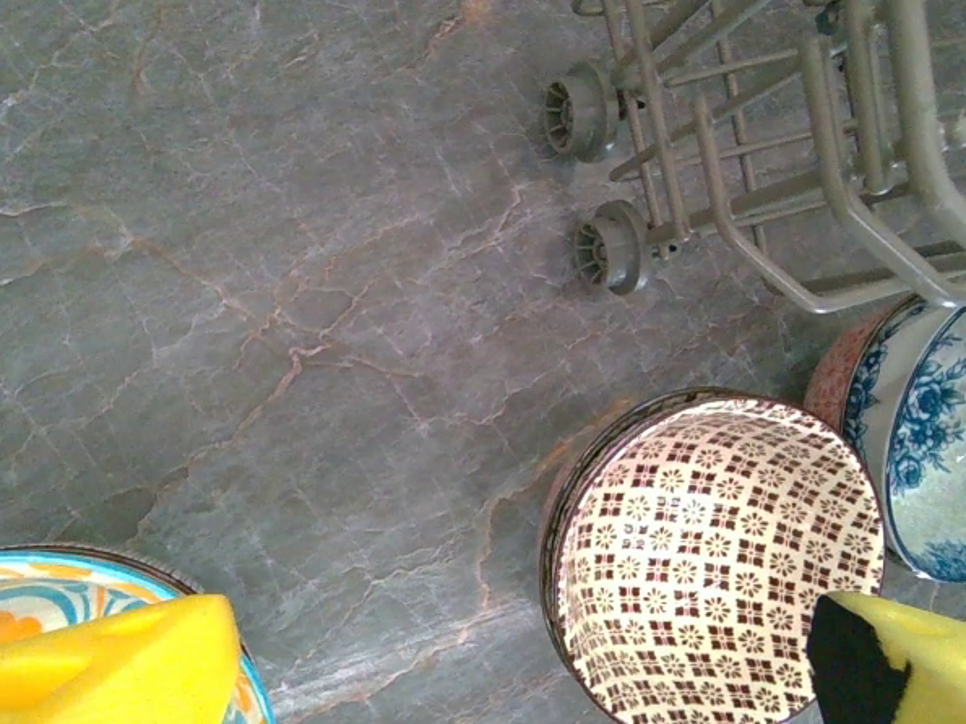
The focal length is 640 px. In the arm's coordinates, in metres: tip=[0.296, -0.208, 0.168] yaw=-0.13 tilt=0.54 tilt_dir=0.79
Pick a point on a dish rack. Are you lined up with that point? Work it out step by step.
Dish rack: at (882, 146)
Going straight down, the gripper lands at: (382, 475)
Gap right in the picture ~ 0.074 m
Gap up in the picture ~ 0.077 m
Picture right, in the arm's axes = (cos(yaw), sin(yaw)) = (cos(-0.13), sin(-0.13)) = (0.992, -0.130)
Picture up, in the arm's axes = (-sin(yaw), cos(yaw)) = (0.130, 0.992)
Move = gap right * picture right + gap up * picture up = 0.074 * (0.992, -0.130) + 0.077 * (0.130, 0.992) = (0.083, 0.067) m
New position = tip + move = (0.296, -0.208) + (0.083, 0.067) = (0.379, -0.141) m
Distance to move = sqrt(0.083**2 + 0.067**2) = 0.107 m
Lined up (within 0.02 m)? 0.107 >= 0.02, so no
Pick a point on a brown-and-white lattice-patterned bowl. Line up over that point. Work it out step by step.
Brown-and-white lattice-patterned bowl: at (702, 526)
Going straight down, the gripper lands at: (382, 475)
Gap right in the picture ~ 0.121 m
Gap up in the picture ~ -0.025 m
Picture right, in the arm's axes = (cos(yaw), sin(yaw)) = (cos(-0.13), sin(-0.13)) = (0.992, -0.130)
Picture up, in the arm's axes = (-sin(yaw), cos(yaw)) = (0.130, 0.992)
Move = gap right * picture right + gap up * picture up = 0.121 * (0.992, -0.130) + (-0.025) * (0.130, 0.992) = (0.117, -0.041) m
New position = tip + move = (0.296, -0.208) + (0.117, -0.041) = (0.413, -0.249) m
Distance to move = sqrt(0.117**2 + (-0.041)**2) = 0.124 m
Lined up to begin with (within 0.02 m)? 0.124 >= 0.02, so no
